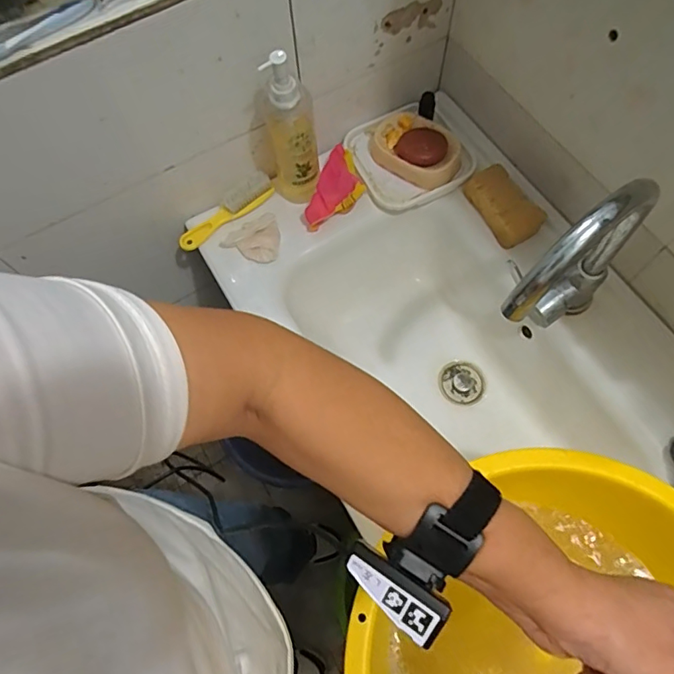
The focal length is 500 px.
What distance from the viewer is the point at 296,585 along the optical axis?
128.1 cm

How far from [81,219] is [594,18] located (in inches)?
25.91

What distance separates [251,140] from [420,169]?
0.250m

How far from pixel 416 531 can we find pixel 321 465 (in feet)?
0.219

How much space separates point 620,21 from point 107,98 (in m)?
0.544

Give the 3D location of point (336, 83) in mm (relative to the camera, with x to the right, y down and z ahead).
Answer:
(-1, -360, 711)

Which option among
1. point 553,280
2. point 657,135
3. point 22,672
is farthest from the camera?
point 657,135

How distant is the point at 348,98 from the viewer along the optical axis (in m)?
0.746

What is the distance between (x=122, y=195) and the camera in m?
0.673

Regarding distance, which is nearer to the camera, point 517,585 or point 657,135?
point 517,585

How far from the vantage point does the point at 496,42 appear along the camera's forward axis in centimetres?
66.9

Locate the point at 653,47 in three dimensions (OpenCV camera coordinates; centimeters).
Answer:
(31.5, -28.8, 49.9)

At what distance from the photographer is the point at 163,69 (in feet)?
1.806

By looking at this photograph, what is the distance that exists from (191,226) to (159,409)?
0.585m

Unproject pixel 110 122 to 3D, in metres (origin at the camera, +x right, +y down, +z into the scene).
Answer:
(-0.258, -0.245, 0.570)

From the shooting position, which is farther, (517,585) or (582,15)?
(582,15)

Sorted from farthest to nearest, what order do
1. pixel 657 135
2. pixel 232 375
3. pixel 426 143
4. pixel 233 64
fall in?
pixel 426 143 > pixel 233 64 > pixel 657 135 > pixel 232 375

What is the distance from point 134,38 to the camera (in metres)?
0.511

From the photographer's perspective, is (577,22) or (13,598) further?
(577,22)

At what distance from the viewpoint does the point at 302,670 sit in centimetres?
120.5

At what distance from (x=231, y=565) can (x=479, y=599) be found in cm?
27.0

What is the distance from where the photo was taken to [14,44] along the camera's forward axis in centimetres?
46.7

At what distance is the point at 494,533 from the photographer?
0.288 meters
